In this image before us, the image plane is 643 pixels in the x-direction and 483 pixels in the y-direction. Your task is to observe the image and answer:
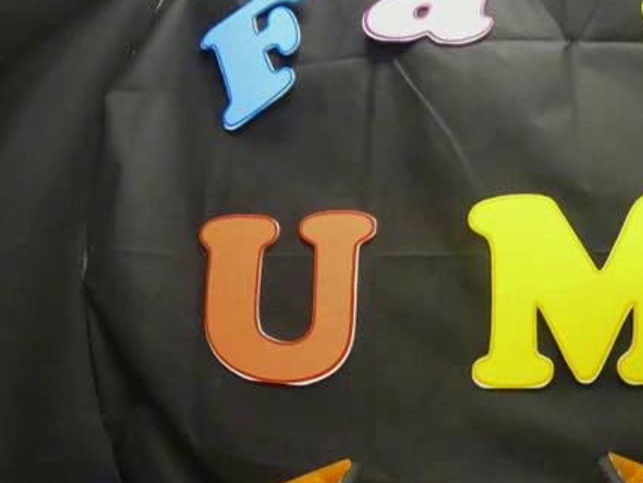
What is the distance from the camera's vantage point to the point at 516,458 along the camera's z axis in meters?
0.539

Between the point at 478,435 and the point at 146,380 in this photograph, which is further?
the point at 146,380

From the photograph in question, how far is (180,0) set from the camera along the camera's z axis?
98.3cm

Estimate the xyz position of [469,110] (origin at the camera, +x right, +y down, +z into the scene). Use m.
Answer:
(0.207, -0.223, 0.659)

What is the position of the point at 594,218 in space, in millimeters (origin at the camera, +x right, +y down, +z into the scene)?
(353, -39, 553)

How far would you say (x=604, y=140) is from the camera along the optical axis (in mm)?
567

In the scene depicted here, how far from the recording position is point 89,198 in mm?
844

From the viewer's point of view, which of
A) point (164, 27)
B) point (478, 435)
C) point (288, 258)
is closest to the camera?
point (478, 435)

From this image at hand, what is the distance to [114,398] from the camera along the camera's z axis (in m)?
0.782

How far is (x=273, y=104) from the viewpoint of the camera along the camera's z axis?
81.3 cm

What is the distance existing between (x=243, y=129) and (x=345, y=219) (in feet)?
0.933

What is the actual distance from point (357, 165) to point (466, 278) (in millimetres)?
257

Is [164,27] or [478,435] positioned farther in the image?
[164,27]

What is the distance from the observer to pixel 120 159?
2.801ft

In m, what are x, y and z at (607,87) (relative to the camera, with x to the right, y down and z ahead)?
(0.403, -0.272, 0.585)

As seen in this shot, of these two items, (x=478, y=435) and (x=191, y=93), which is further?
(x=191, y=93)

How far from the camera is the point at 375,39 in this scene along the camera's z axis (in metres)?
0.759

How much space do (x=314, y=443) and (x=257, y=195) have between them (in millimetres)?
440

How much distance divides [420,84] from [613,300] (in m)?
0.466

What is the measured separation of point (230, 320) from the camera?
0.743 m

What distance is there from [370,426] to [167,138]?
2.191 feet

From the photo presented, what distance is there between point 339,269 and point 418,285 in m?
0.121

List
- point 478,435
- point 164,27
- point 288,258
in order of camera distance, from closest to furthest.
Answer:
point 478,435 < point 288,258 < point 164,27
